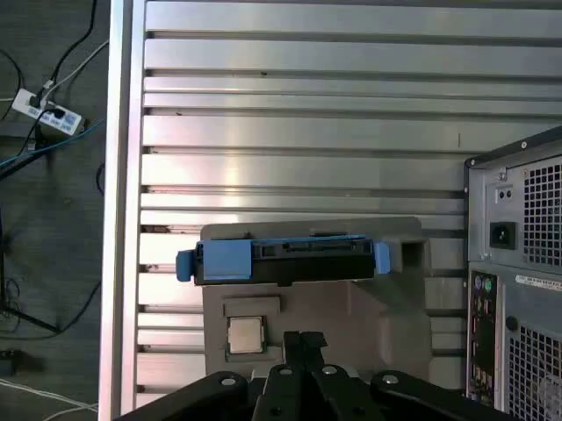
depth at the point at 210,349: 34 cm
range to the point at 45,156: 119 cm
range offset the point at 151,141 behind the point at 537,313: 11 cm
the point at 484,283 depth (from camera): 31 cm
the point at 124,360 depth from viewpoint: 34 cm
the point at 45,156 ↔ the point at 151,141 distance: 108 cm
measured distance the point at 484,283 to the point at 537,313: 7 cm
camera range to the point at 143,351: 35 cm
